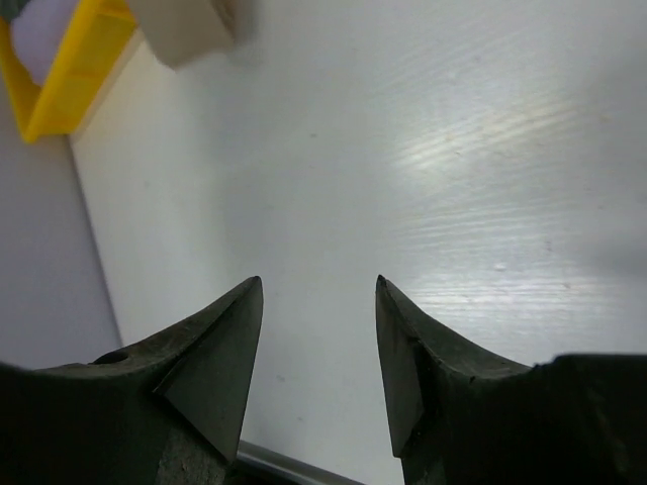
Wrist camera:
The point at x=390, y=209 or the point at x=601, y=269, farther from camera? The point at x=390, y=209.
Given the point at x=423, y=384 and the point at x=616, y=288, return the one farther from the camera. The point at x=616, y=288.
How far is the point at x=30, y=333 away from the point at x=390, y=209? About 22.6 inches.
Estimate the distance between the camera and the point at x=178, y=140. About 16.3 inches.
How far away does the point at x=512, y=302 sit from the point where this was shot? About 8.7 inches.
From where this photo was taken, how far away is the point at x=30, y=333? About 22.0 inches.
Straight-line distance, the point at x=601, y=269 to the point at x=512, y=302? About 1.9 inches.
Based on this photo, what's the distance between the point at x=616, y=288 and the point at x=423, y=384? About 6.5 inches.
